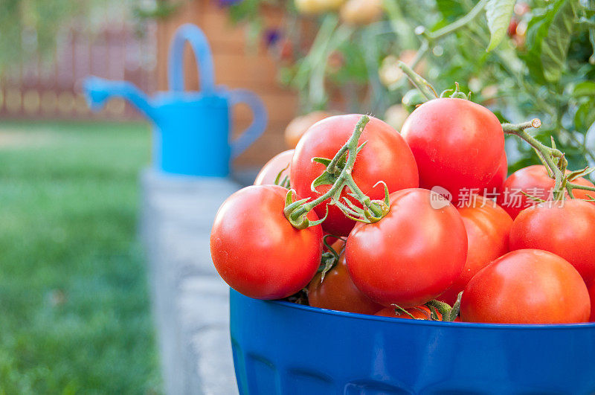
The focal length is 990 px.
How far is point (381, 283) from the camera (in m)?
0.558
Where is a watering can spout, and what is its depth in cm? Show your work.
Pixel: (116, 89)
Edge pixels: (82, 85), (156, 111)
Apparent span = √((156 − 82)² + (111 − 85)²) = 78 px
Physical span ≈ 16.0 cm
Distance = focal length × physical span / apparent span = 990 × 16.0 / 78 = 203.1 cm
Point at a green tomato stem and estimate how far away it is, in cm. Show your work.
Pixel: (341, 179)
Edge pixels: (300, 227), (369, 117)
Apparent span = √((369 − 300)² + (227 − 117)²) = 130 px
Physical span ≈ 7.3 cm
Distance = focal length × physical span / apparent span = 990 × 7.3 / 130 = 55.6 cm
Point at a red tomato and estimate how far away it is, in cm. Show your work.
Pixel: (365, 169)
Edge pixels: (291, 173), (413, 155)
Apparent span = √((413 − 291)² + (173 − 155)²) = 123 px
Physical span ≈ 7.4 cm
Distance = focal length × physical span / apparent span = 990 × 7.4 / 123 = 59.6 cm
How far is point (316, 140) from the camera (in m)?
0.599
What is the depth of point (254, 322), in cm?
60.9
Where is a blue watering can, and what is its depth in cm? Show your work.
Pixel: (187, 113)
Edge pixels: (88, 77), (245, 149)
Apparent span = √((245 − 88)² + (149 − 77)²) = 173 px
Physical span ≈ 38.0 cm
Distance = focal length × physical span / apparent span = 990 × 38.0 / 173 = 217.5 cm
